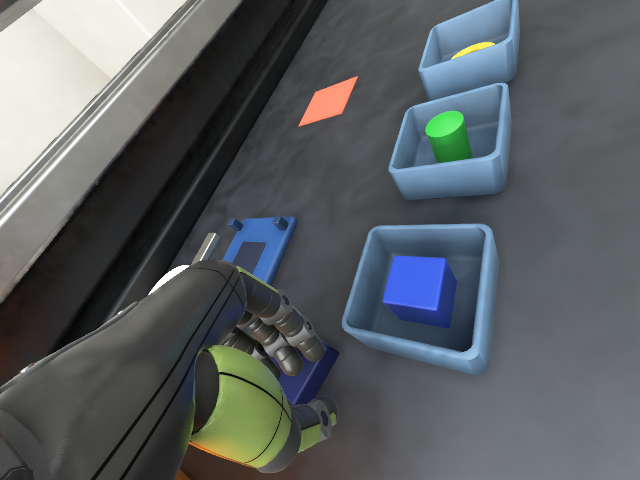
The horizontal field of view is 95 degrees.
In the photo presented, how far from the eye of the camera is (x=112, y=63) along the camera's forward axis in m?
2.114

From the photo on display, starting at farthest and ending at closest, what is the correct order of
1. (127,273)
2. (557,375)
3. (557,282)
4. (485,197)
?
(127,273), (485,197), (557,282), (557,375)

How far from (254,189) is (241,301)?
32.4cm

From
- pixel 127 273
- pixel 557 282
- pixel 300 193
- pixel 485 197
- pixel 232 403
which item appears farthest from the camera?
pixel 127 273

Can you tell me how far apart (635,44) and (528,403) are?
0.281m

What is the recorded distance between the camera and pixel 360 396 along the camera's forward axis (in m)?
0.198

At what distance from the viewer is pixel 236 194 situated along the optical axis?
44.7 centimetres

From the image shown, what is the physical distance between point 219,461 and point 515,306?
0.241 metres

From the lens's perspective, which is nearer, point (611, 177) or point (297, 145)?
point (611, 177)

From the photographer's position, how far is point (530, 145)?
22.9 cm

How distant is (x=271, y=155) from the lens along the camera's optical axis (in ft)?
1.489

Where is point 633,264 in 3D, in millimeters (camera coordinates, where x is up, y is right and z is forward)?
(-13, 169, 159)

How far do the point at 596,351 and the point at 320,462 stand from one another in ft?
0.555

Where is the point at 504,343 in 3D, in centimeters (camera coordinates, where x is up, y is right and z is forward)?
(-6.0, 10.7, 17.1)

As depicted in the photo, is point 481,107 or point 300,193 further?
point 300,193

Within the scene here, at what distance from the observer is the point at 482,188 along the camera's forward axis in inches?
8.63

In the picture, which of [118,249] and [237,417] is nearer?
[237,417]

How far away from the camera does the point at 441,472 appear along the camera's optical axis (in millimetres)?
156

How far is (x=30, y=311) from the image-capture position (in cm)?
36.5

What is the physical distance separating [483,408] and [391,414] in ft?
0.172

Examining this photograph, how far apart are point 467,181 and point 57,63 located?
3.880 meters

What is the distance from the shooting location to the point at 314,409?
140 millimetres

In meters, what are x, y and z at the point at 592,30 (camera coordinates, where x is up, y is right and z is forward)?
(0.181, 0.236, 0.256)
